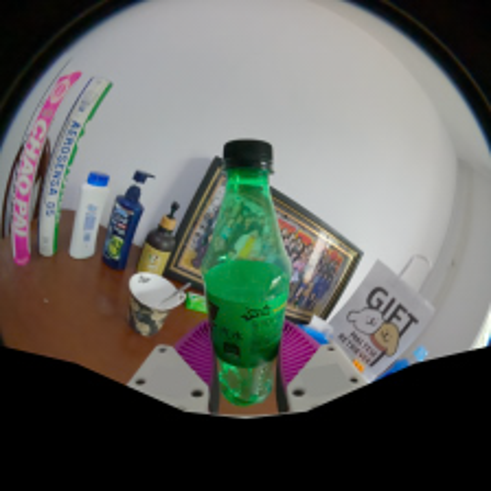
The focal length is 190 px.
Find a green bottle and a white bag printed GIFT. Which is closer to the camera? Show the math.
Green bottle: pixel (246, 268), depth ≈ 8.8 cm
White bag printed GIFT: pixel (384, 314), depth ≈ 45.8 cm
Depths: 8.8 < 45.8
Closer: green bottle
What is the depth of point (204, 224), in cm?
51.4
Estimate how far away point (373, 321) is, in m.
0.48
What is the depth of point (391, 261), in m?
0.75
